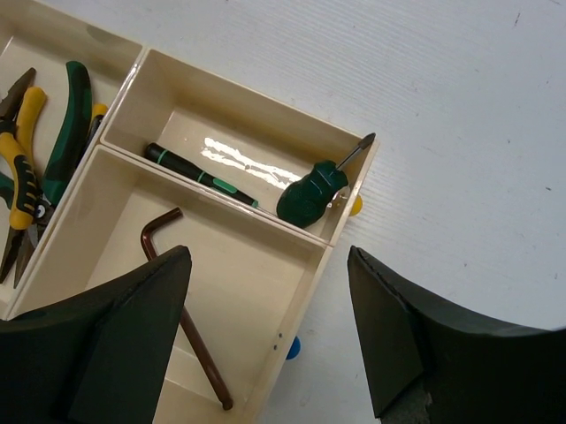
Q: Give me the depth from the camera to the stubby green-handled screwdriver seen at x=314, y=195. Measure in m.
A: Maybe 0.243 m.
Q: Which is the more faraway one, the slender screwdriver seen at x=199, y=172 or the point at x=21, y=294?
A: The more distant is the slender screwdriver seen at x=199, y=172.
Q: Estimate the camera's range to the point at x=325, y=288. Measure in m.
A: I'd estimate 0.284 m.
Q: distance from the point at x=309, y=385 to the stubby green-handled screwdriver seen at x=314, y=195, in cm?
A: Close to 15.4 cm.
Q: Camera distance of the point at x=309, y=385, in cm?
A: The camera is 27.6 cm from the point at x=309, y=385.
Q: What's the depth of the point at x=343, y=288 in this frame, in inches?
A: Its depth is about 11.2 in.
